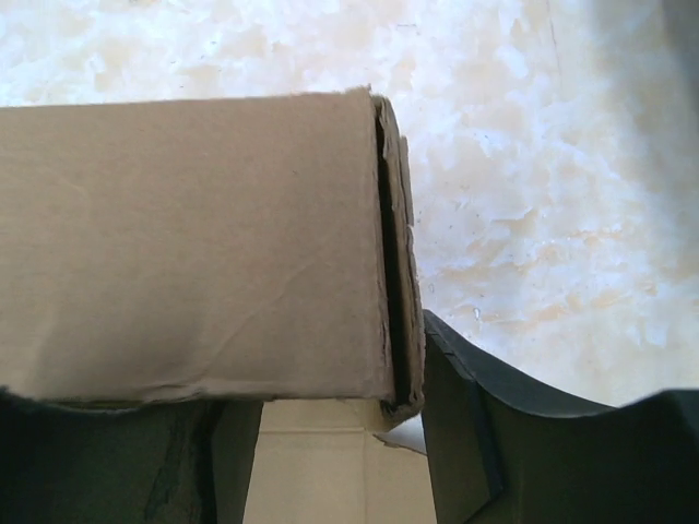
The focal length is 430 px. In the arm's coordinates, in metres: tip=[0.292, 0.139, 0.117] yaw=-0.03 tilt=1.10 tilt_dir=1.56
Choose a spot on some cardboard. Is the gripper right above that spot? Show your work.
Cardboard: pixel (208, 248)
Where the gripper would land: (338, 323)
Error right in the image ≈ -0.022 m
Error up in the image ≈ 0.008 m
Image right, in the arm's axes = (cos(yaw), sin(yaw)) = (cos(-0.03), sin(-0.03)) = (1.000, -0.030)
Image up, in the arm's axes = (-sin(yaw), cos(yaw)) = (0.030, 1.000)
Move = error right · image right + error up · image up = -0.022 · (1.000, -0.030) + 0.008 · (0.030, 1.000) = (-0.022, 0.009) m
Goal = tip + move = (0.292, 0.139) + (-0.022, 0.009) = (0.270, 0.148) m
Distance to move = √((-0.022)² + 0.009²) = 0.024 m
Lined up (within 0.02 m)? 0.024 ≥ 0.02, so no
